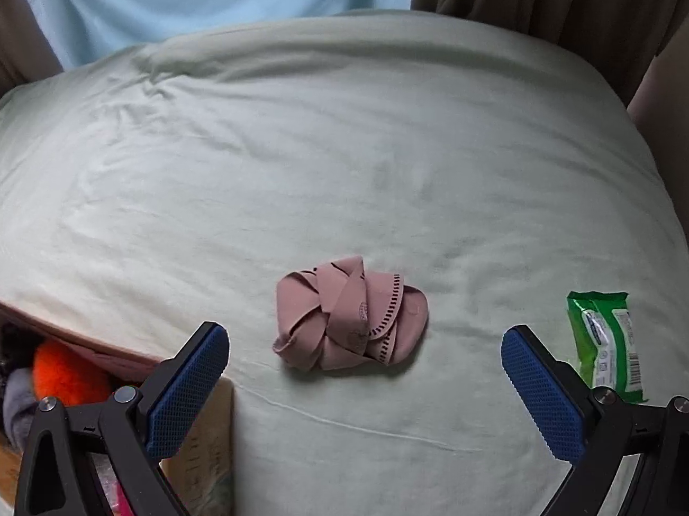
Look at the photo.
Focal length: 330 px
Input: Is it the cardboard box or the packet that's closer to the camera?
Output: the cardboard box
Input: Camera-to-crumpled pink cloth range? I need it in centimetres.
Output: about 19.6 centimetres
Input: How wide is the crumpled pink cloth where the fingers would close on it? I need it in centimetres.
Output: about 7.6 centimetres
